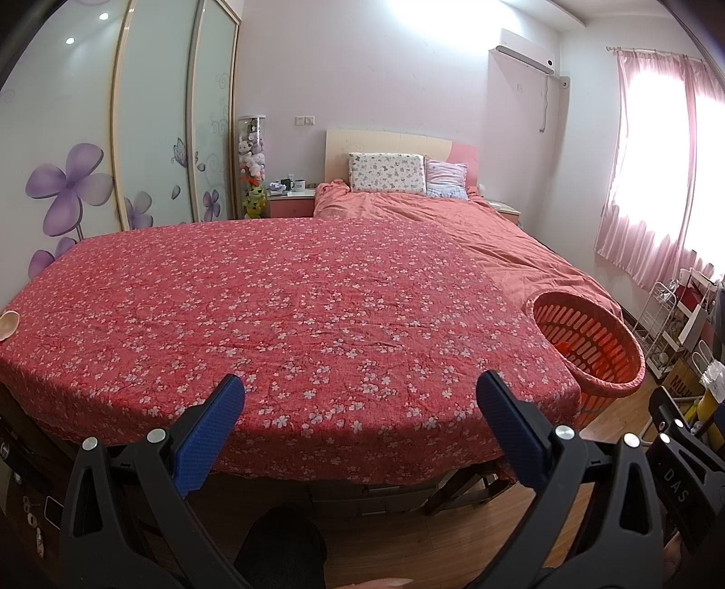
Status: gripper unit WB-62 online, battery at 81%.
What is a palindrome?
A palindrome is a word or phrase that reads the same forwards and backwards.
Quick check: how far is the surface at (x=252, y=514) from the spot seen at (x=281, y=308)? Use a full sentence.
The straight-line distance between the surface at (x=252, y=514) and the spot seen at (x=281, y=308) is 791 millimeters.
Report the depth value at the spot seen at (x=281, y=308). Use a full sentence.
In this image, the depth of the spot seen at (x=281, y=308) is roughly 354 millimeters.
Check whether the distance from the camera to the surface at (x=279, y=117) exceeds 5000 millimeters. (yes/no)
No.
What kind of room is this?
It is a bedroom with a bed and a curtained window.
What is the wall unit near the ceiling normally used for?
Cooling or heating the room
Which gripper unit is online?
WB-62
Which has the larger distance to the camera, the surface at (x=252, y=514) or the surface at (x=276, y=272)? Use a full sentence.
Of the surface at (x=252, y=514) and the surface at (x=276, y=272), the one sitting further away is the surface at (x=252, y=514).
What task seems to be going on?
Possibly handling or spreading a cloth
